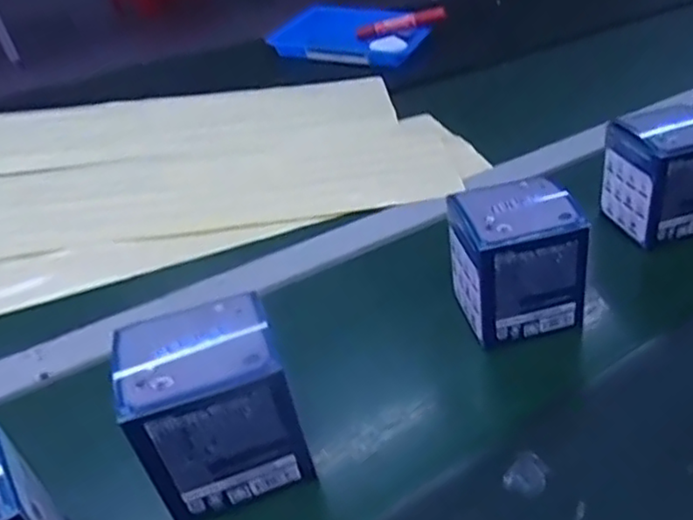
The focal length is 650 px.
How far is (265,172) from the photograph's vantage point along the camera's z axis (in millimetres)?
754

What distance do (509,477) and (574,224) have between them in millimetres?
178

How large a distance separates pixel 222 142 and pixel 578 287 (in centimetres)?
47.2

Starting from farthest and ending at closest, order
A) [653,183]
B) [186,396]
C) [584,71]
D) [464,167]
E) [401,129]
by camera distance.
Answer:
[584,71] > [401,129] > [464,167] > [653,183] > [186,396]

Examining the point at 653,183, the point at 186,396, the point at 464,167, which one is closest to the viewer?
the point at 186,396

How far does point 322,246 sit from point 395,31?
0.556 m

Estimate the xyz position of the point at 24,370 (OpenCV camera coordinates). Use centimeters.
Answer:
(-22.7, 8.3, 53.2)

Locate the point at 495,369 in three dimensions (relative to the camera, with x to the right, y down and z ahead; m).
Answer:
(0.122, 0.089, 0.515)

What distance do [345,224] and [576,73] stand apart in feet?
2.782

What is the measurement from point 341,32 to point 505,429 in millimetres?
743

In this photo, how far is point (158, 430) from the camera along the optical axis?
13.82 inches

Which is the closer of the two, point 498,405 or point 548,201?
point 548,201

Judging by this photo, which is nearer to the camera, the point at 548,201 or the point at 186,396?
the point at 186,396

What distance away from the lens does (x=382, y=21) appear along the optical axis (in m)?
1.047

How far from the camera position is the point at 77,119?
2.823 feet

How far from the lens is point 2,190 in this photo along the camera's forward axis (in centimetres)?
75.5

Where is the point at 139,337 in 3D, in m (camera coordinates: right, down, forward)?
(-0.110, 0.045, 0.391)

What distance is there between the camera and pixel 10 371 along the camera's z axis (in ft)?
1.741

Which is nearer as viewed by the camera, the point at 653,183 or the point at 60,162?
the point at 653,183

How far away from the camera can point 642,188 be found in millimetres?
522

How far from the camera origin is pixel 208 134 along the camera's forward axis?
0.793 metres

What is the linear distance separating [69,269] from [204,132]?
9.47 inches

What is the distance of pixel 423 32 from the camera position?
996 mm
